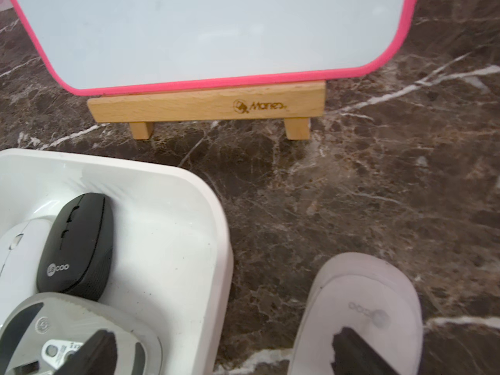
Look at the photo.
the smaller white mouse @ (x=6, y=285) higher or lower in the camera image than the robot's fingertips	higher
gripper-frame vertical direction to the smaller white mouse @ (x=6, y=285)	down
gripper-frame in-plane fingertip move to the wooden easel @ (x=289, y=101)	4.5 cm to the right, 6.2 cm up
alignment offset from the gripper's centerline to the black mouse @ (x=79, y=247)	11.4 cm to the left, 4.0 cm down
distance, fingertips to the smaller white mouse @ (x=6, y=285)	21.0 cm
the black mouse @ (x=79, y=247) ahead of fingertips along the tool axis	10.7 cm
